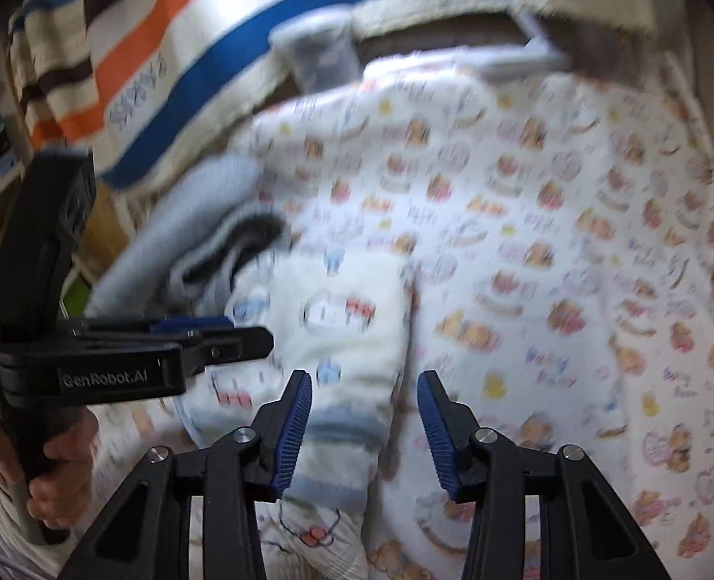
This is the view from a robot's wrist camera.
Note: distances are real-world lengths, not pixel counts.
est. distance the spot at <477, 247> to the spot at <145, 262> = 0.30 m
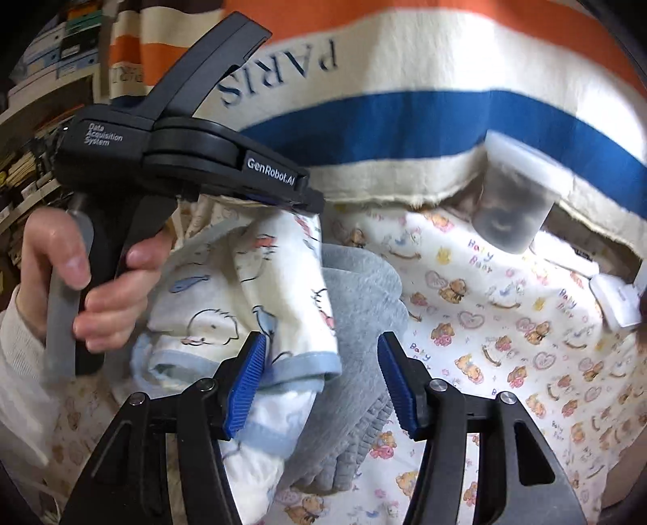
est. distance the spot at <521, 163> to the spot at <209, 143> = 0.22 m
